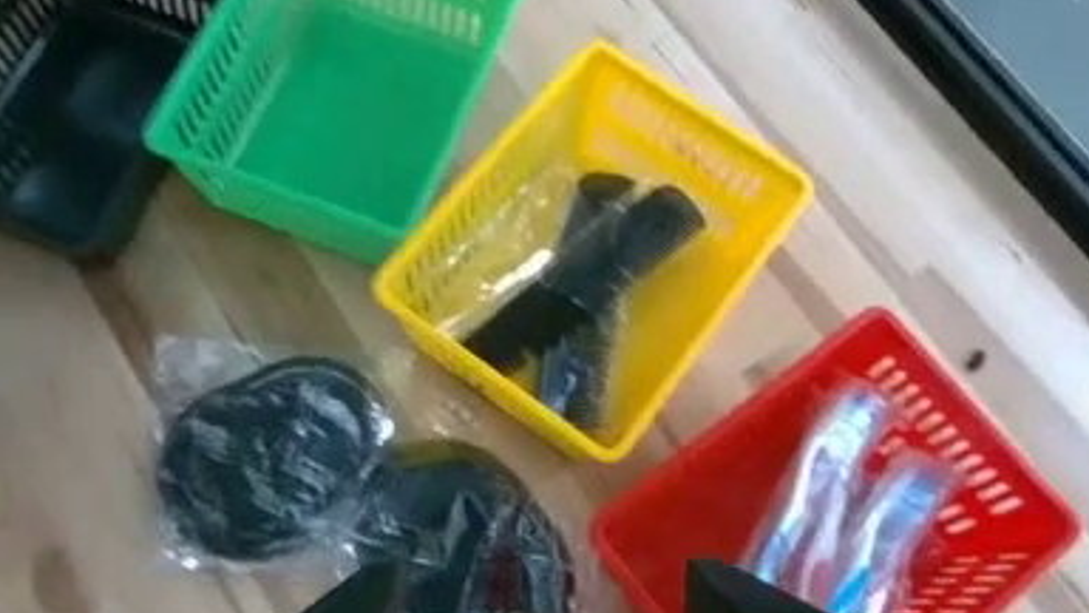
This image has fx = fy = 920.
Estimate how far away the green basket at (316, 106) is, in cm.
40.1
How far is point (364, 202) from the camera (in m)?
0.415
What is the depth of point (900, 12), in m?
0.457
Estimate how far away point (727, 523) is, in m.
0.377
